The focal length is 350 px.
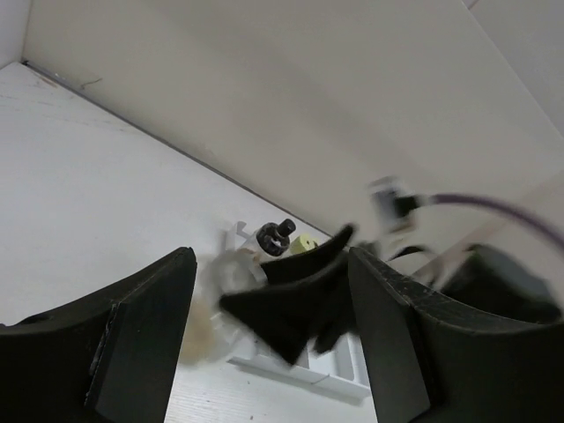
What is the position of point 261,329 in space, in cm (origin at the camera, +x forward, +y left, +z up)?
(27.0, 1.8, -8.8)

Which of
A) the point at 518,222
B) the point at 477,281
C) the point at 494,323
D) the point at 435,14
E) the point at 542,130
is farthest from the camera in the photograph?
the point at 518,222

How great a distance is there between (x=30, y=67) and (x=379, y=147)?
715 mm

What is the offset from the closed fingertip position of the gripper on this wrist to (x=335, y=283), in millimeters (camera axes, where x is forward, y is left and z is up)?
(96, -42, -31)

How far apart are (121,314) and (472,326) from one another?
7.5cm

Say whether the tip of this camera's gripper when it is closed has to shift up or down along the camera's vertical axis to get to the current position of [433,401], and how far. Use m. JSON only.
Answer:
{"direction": "down", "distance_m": 0.021}

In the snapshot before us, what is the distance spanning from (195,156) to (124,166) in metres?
0.190

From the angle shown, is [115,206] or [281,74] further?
[281,74]

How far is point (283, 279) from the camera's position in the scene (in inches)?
13.47

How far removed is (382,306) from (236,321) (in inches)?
7.91

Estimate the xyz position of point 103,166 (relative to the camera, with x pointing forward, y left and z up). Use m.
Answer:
(0.586, 0.310, 0.086)

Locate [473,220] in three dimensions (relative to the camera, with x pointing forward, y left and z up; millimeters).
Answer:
(981, -542, -12)

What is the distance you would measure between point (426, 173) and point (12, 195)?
32.37 inches

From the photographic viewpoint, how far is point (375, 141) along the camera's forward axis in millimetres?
785

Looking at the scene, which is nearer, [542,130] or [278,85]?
[278,85]

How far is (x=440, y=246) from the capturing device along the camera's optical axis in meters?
1.049

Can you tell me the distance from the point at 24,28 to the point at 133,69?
0.178 m

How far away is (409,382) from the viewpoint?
0.254ft

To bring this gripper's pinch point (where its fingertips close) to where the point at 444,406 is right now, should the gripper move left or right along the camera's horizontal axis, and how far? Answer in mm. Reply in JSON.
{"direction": "right", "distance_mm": 37}

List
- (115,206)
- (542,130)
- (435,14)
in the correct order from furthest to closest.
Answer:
(542,130) > (435,14) > (115,206)

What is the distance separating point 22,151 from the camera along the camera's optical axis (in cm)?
50.5

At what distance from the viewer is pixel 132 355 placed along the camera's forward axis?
3.42 inches

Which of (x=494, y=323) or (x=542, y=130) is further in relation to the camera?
(x=542, y=130)

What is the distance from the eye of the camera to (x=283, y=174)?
82.9 centimetres

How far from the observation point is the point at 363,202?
0.905 meters

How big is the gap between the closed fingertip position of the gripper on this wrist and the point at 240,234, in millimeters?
555

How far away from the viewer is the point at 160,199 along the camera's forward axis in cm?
62.5
